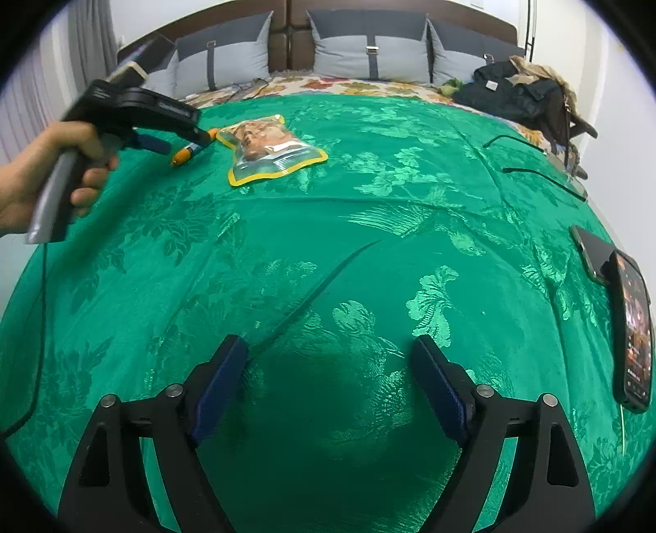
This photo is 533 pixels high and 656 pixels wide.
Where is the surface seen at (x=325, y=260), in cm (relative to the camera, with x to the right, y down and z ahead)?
(0.1, -0.6, 15.2)

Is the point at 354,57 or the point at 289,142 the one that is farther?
the point at 354,57

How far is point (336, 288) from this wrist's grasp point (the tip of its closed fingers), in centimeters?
3.0

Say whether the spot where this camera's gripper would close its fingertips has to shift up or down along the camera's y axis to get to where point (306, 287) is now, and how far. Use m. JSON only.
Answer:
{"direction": "up", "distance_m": 0.028}

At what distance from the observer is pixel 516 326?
0.117 meters

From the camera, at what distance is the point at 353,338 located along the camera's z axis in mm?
122

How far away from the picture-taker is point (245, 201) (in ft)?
0.632

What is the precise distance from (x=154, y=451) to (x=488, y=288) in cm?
21.1

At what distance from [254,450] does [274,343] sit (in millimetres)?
54

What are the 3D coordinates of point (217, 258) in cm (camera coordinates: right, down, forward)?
(-7.1, -0.8, 15.7)

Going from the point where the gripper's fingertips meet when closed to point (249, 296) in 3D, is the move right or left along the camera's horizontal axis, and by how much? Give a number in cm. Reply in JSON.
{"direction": "left", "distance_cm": 4.4}

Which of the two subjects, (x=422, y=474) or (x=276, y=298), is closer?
(x=422, y=474)

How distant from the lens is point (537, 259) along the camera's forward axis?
14.6cm

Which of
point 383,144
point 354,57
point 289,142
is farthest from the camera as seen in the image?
point 354,57

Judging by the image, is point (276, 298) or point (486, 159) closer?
point (276, 298)

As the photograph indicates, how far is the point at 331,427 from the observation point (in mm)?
95

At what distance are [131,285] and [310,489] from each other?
0.565ft

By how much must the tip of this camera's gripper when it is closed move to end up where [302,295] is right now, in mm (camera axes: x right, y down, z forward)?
(-13, -24, 8)

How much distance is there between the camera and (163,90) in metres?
0.910

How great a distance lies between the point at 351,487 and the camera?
7.7cm

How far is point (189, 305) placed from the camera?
13.5 cm

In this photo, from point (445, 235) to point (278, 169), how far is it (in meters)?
0.153

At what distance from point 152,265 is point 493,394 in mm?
212

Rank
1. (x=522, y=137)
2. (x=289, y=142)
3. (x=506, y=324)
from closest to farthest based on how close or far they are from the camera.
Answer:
1. (x=506, y=324)
2. (x=289, y=142)
3. (x=522, y=137)

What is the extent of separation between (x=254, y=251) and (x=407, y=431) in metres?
0.135

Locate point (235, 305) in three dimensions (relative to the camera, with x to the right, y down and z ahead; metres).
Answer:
(-0.050, 0.019, 0.135)

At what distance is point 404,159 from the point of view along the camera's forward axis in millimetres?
232
